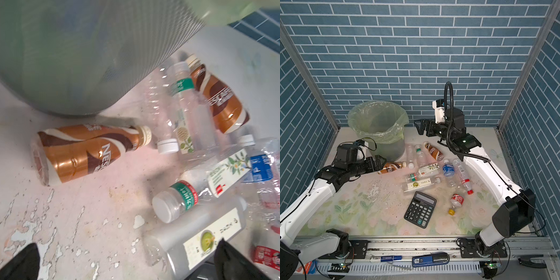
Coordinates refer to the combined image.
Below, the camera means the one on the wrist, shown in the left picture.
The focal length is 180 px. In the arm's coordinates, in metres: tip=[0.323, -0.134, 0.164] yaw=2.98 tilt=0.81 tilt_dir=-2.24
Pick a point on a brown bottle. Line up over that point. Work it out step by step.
Brown bottle: pixel (88, 151)
Spot straight below the gripper: (67, 213)
Error right in the image ≈ 0.008 m
Error up in the image ≈ 0.068 m
Image right, in the arm's axes = (cos(yaw), sin(yaw)) = (cos(2.98), sin(2.98)) = (-0.987, 0.161)
Image up, in the arm's axes = (-sin(yaw), cos(yaw)) = (-0.161, -0.987)
Move = error right · image right + error up · image up = 0.008 · (-0.987, 0.161) + 0.068 · (-0.161, -0.987) = (-0.019, -0.066) m
Goal = tip + move = (0.323, -0.134) + (-0.019, -0.066) = (0.304, -0.200) m
Length of the move = √((-0.019)² + (-0.066)²) = 0.069 m
Lined up before moving (within 0.02 m)? 0.069 ≥ 0.02, so no
